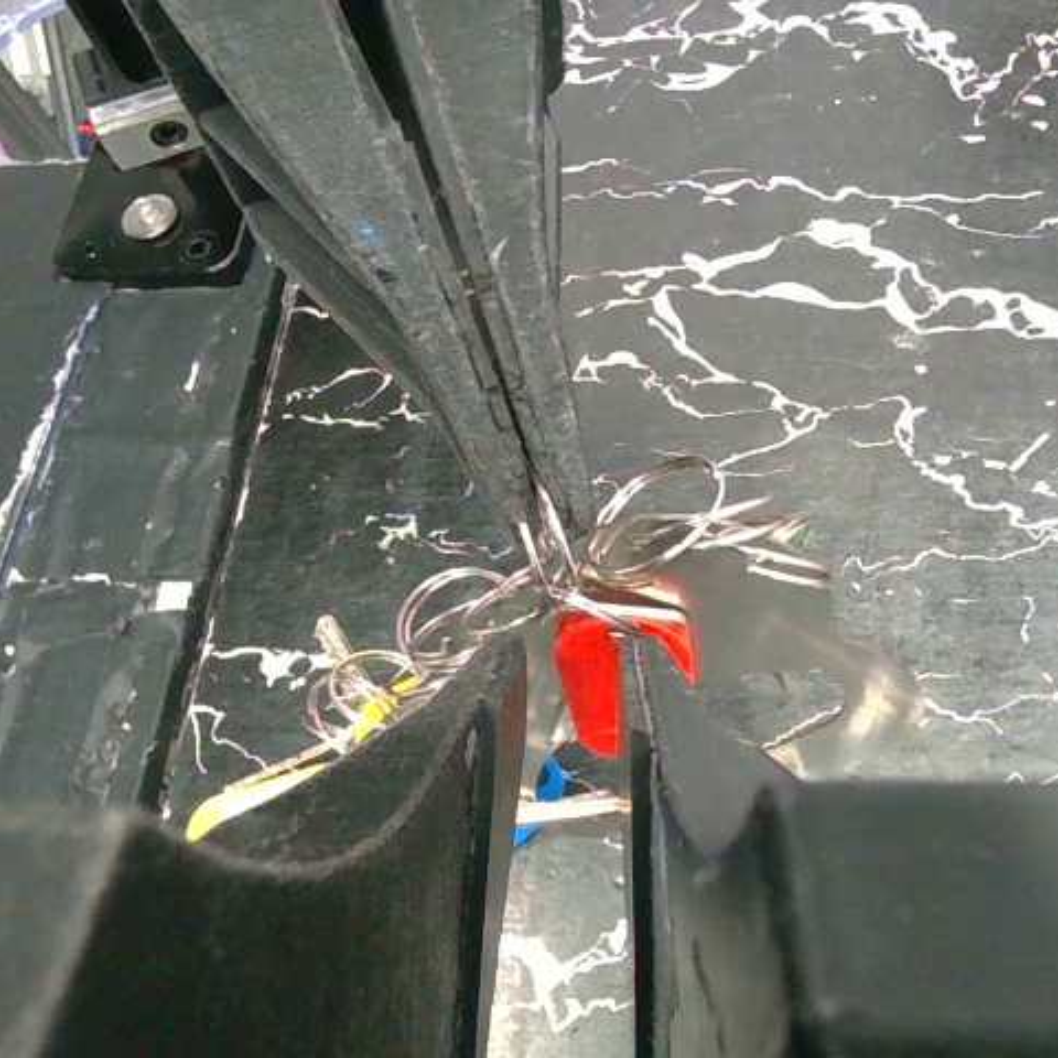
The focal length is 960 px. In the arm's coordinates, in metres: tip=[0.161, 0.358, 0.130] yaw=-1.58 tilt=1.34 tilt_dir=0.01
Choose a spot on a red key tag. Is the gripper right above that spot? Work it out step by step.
Red key tag: pixel (591, 638)
Going straight down, the gripper lands at: (566, 651)
Error right in the picture: about 0.004 m
Error up in the picture: about 0.001 m
Picture right, in the arm's axes = (cos(yaw), sin(yaw)) = (cos(-1.58), sin(-1.58)) = (-0.009, -1.000)
Picture up, in the arm's axes = (-sin(yaw), cos(yaw)) = (1.000, -0.009)
Move = error right * picture right + error up * picture up = 0.004 * (-0.009, -1.000) + 0.001 * (1.000, -0.009) = (0.001, -0.004) m
Target = tip + move = (0.161, 0.358) + (0.001, -0.004) = (0.162, 0.354) m
Length of the move = sqrt(0.001^2 + (-0.004)^2) = 0.004 m
Lined up (within 0.02 m)? 0.004 < 0.02, so yes
